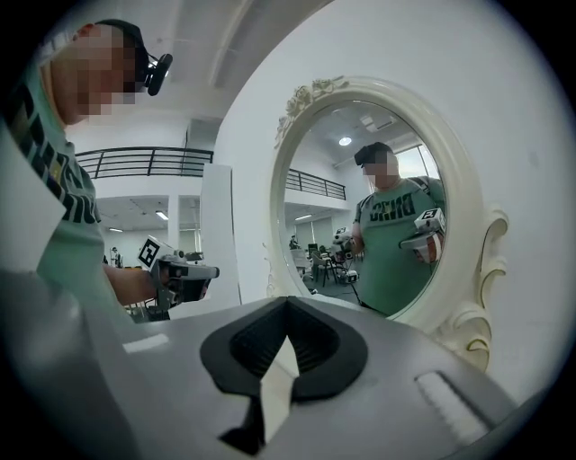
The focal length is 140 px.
In this photo, of the surface at (220, 169) and the surface at (283, 151), the more distant one is the surface at (220, 169).
Of the surface at (279, 163) and the surface at (224, 270), the one nearer the lens is the surface at (279, 163).
The surface at (283, 151) lies at a distance from the surface at (221, 224) of about 89 centimeters.
